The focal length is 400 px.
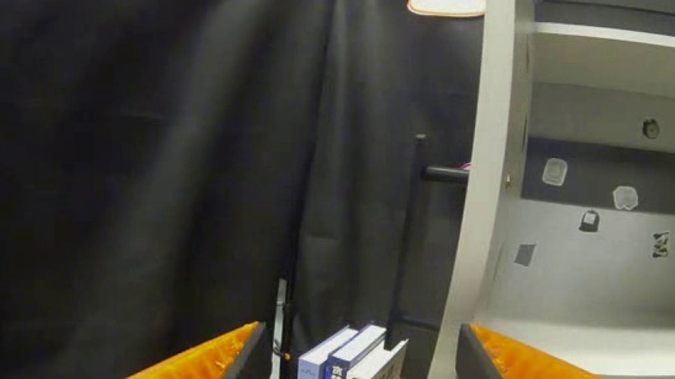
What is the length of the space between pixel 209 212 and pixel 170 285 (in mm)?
141

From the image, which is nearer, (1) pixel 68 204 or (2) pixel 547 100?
(1) pixel 68 204

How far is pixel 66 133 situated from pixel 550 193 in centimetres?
70.5

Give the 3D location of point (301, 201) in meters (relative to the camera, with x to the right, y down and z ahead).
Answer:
(-0.072, 0.029, 0.790)

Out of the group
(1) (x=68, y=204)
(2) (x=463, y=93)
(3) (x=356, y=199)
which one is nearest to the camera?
(1) (x=68, y=204)

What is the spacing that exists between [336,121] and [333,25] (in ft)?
0.803

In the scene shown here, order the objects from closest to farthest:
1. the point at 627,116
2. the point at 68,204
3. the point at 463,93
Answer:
the point at 68,204
the point at 627,116
the point at 463,93

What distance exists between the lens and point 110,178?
0.440 metres

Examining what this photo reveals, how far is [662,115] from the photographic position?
47.9 cm

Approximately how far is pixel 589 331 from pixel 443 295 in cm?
32.9

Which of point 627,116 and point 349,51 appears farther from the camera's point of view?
point 349,51

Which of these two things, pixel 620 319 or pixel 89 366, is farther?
pixel 620 319

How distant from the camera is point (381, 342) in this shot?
590mm

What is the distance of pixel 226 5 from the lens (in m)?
0.540

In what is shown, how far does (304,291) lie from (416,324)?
0.804ft

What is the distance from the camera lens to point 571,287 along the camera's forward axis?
1.867 feet

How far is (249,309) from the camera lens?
69.6cm

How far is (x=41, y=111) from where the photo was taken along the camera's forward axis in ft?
1.142

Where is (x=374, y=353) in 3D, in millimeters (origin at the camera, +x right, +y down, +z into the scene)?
(51, 285, 553)

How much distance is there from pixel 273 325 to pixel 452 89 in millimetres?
652

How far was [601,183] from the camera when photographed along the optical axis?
540 millimetres

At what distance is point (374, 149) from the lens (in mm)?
784

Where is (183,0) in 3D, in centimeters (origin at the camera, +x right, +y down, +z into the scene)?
(-22.7, -29.7, 47.1)
